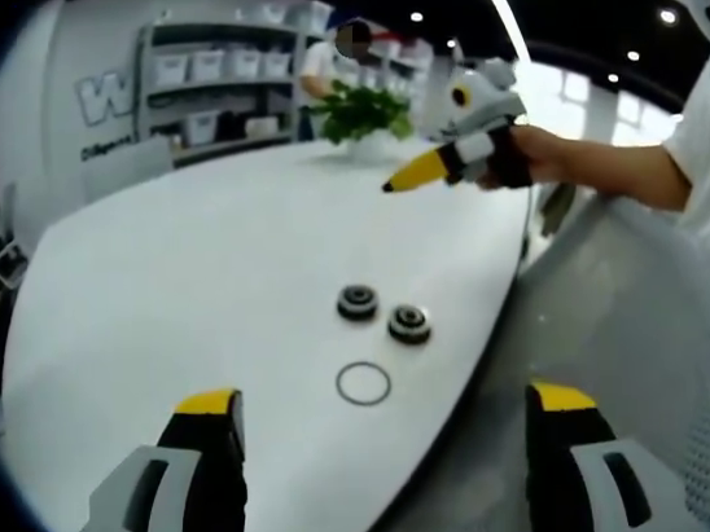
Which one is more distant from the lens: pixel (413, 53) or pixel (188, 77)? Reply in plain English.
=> Pixel (413, 53) is further away.
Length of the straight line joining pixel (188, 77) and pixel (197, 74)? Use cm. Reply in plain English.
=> I'd say 9 centimeters.
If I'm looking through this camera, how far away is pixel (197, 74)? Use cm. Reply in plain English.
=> It's roughly 146 centimeters from the lens.
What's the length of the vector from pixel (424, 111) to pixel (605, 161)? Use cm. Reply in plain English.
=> Estimated: 511 centimeters.
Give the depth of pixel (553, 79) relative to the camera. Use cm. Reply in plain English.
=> Estimated at 293 centimeters.
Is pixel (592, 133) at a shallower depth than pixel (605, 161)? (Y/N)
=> N
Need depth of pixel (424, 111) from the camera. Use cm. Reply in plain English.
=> Around 440 centimeters.
